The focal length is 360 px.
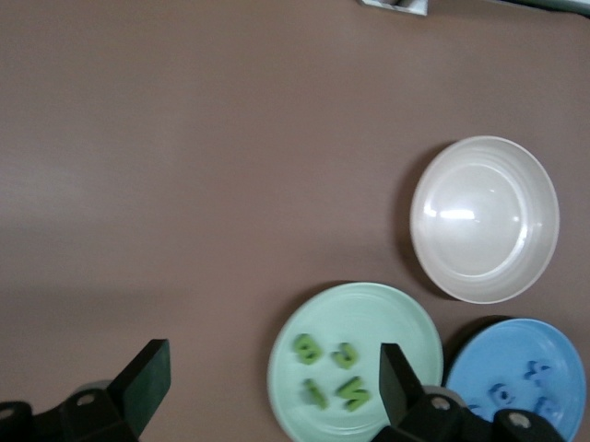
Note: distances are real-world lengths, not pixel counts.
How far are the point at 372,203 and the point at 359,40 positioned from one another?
0.188 meters

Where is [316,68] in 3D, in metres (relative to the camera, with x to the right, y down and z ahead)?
(0.021, -0.175, 0.398)

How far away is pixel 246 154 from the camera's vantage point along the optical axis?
386 millimetres

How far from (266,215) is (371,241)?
0.125 meters

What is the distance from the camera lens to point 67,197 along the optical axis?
353 millimetres

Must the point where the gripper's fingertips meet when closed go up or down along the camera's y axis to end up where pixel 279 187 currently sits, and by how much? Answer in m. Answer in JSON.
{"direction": "up", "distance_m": 0.103}

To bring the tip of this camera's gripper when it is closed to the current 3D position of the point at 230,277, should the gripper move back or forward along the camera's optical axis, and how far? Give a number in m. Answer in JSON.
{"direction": "forward", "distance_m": 0.221}

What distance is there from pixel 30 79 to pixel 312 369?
0.414 metres

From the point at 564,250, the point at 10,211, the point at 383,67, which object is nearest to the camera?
the point at 10,211

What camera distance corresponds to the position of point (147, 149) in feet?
1.201

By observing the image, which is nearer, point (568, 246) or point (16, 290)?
point (16, 290)

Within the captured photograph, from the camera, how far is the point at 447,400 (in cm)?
10.4

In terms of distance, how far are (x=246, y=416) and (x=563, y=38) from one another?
0.609 metres

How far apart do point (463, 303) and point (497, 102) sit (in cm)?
25.5

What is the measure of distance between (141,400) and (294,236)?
0.930 ft

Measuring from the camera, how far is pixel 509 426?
9.3 centimetres

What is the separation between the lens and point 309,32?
0.396 m

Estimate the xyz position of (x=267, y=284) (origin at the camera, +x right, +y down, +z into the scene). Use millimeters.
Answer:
(-33, 66, 393)

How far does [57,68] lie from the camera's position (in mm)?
348

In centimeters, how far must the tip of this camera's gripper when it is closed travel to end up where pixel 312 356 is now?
24.6

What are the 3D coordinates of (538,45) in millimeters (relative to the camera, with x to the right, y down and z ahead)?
(308, -230, 453)

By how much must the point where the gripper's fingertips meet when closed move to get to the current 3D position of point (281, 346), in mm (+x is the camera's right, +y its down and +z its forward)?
(-7, 67, 213)

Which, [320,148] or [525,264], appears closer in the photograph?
[320,148]

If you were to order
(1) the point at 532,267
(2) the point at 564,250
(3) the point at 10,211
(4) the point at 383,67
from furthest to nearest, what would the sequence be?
(2) the point at 564,250 > (1) the point at 532,267 > (4) the point at 383,67 > (3) the point at 10,211

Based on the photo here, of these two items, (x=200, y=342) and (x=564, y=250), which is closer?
(x=200, y=342)

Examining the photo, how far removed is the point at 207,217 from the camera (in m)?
0.379

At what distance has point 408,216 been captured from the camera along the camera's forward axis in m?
0.424
